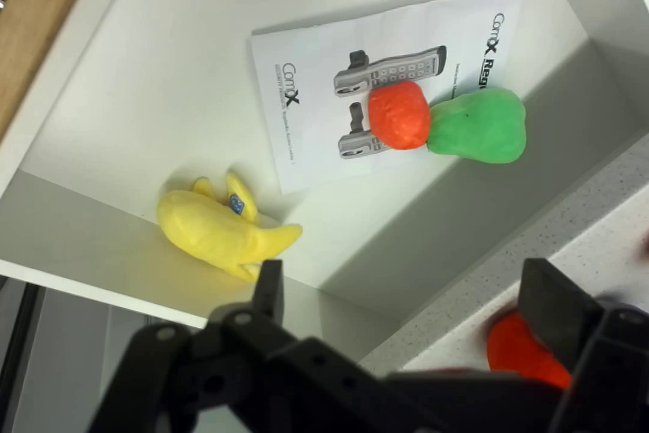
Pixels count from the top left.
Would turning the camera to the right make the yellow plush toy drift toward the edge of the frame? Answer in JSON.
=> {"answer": "yes"}
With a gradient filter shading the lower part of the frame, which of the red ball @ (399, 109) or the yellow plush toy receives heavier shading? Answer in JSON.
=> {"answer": "the yellow plush toy"}
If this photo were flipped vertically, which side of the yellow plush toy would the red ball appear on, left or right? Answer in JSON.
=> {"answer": "right"}
